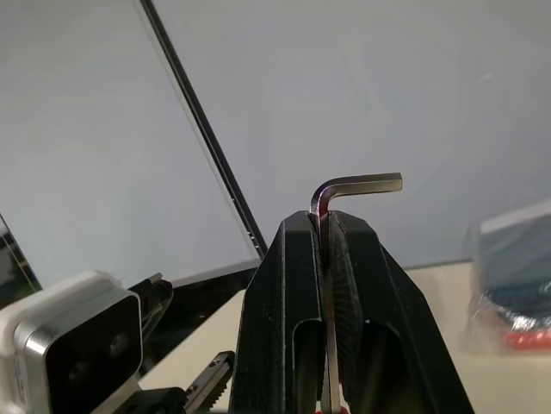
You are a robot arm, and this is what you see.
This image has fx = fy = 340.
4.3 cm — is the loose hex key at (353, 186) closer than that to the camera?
no

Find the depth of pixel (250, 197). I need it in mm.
I'd say 935 mm.

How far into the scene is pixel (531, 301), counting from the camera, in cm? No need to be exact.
Roughly 33 cm from the viewpoint.

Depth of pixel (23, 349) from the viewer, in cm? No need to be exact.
10 cm from the camera.

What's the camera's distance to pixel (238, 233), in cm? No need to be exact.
I'd estimate 101 cm.

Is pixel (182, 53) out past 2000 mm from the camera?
no

